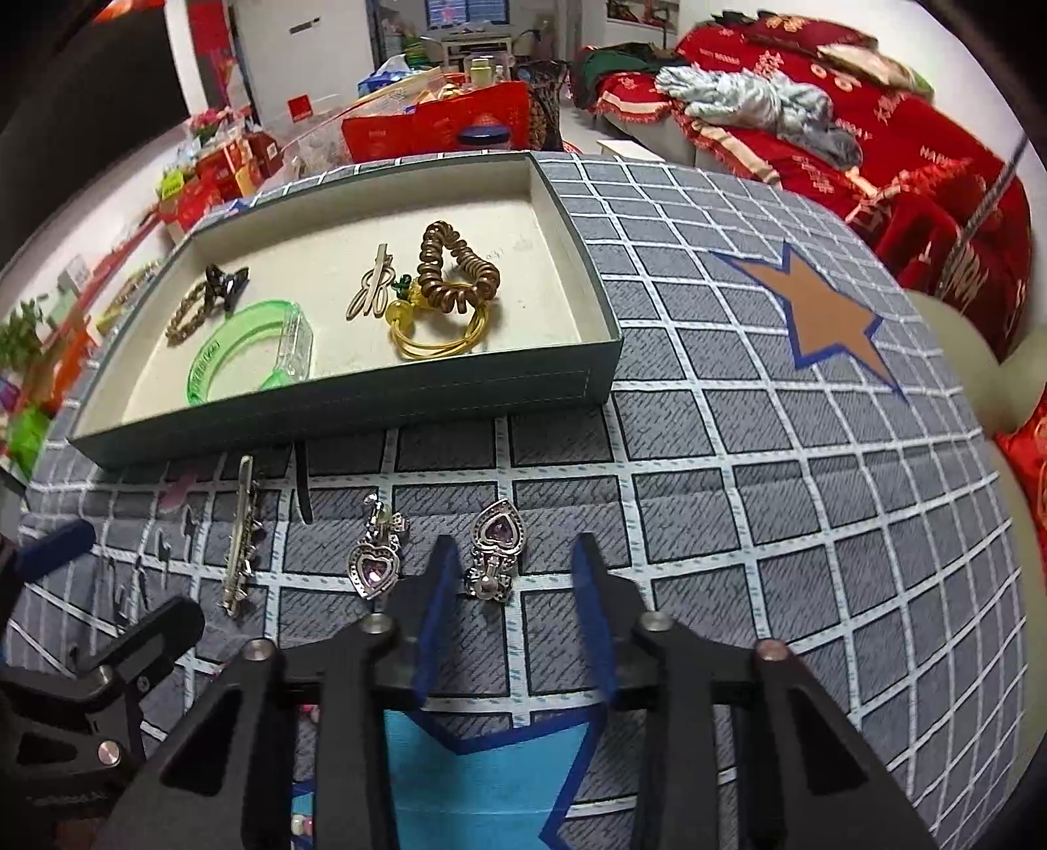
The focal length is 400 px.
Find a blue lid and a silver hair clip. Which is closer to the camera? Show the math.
Blue lid: at (485, 134), depth ≈ 51.5 cm
Silver hair clip: at (499, 535), depth ≈ 12.9 cm
Comparison: 12.9 < 51.5
Closer: silver hair clip
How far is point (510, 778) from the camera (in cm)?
9.1
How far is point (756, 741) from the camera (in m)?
0.048
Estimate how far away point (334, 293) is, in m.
0.200
